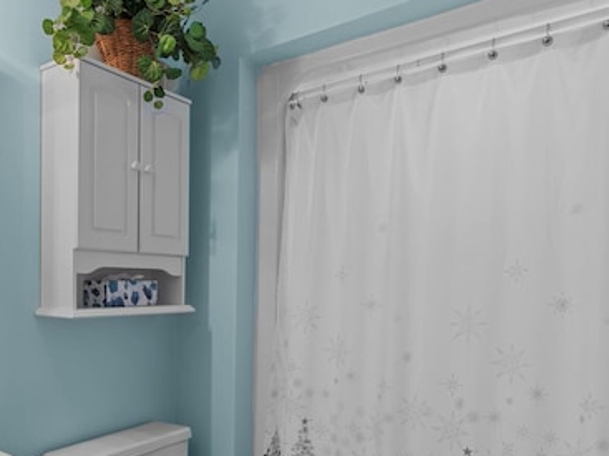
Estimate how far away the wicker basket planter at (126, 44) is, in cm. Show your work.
Endpoints: (103, 33), (140, 77)
Physical span ~ 18.0 cm
Span in the image = sqrt((140 - 103)**2 + (77 - 33)**2) = 57 px
Focal length ~ 570 px
Distance from the camera = focal length * physical span / span in the image = 570 * 18.0 / 57 = 180.0 cm
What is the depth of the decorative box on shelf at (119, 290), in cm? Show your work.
Endpoints: (81, 293), (158, 291)
Physical span ~ 24.4 cm
Span in the image = sqrt((158 - 81)**2 + (293 - 291)**2) = 77 px
Distance from the camera = focal length * physical span / span in the image = 570 * 24.4 / 77 = 180.6 cm
